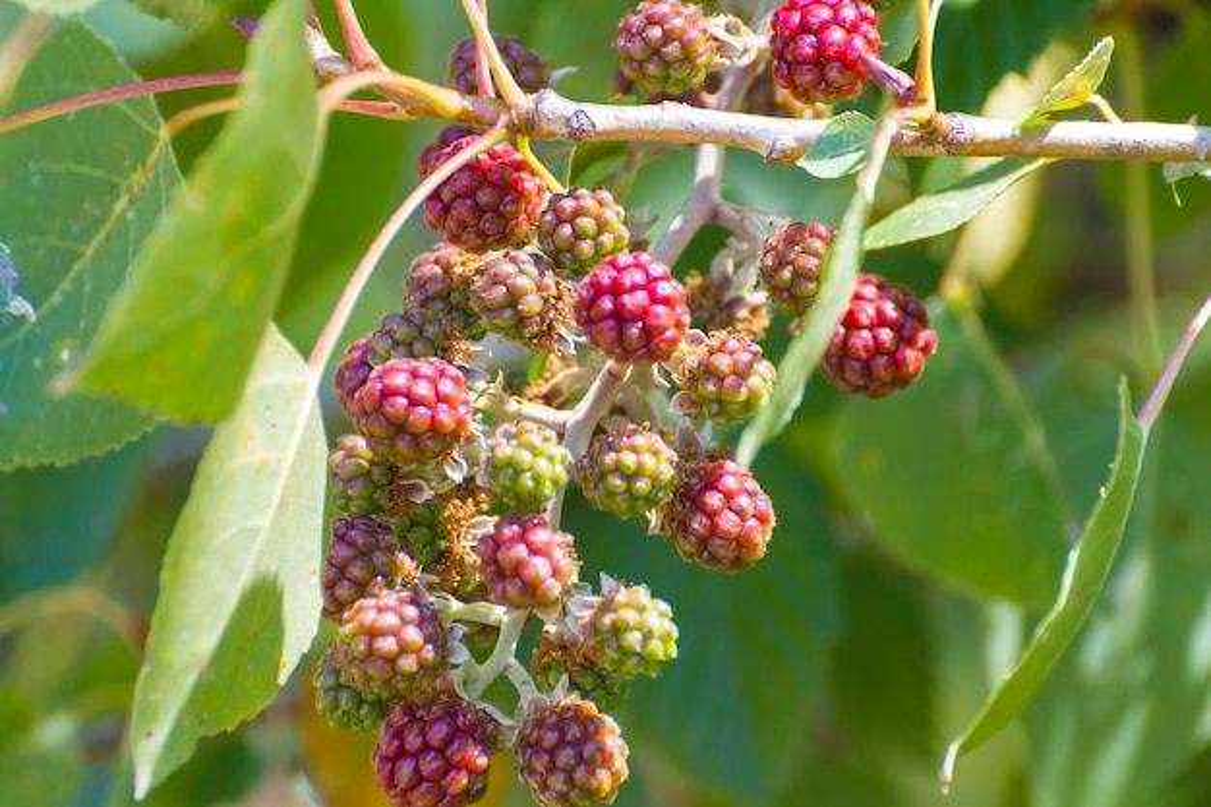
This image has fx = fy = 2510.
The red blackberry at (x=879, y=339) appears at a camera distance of 31.2cm.
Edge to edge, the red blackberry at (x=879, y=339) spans 1.5cm.
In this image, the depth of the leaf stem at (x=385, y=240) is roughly 29.5cm.
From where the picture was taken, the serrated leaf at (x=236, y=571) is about 27.6cm away.
